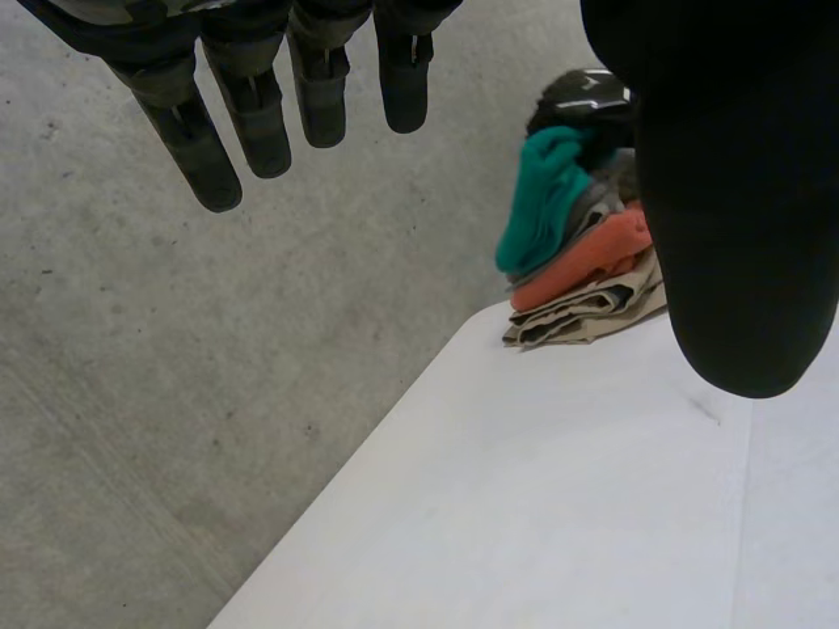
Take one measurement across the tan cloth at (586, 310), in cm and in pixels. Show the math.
True size ≈ 6.1 cm
Endpoints: (577, 291), (598, 336)
Size in the image = √((598 − 577)² + (336 − 291)²) = 50 px
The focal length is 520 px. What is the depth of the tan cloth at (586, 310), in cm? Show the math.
Depth = focal length × true size / size in the image = 520 × 6.1 / 50 = 63.4 cm
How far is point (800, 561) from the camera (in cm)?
27.5
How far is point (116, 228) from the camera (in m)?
0.631
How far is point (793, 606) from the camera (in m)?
0.259
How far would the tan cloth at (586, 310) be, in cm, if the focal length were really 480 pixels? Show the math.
Depth = focal length × true size / size in the image = 480 × 6.1 / 50 = 58.6 cm
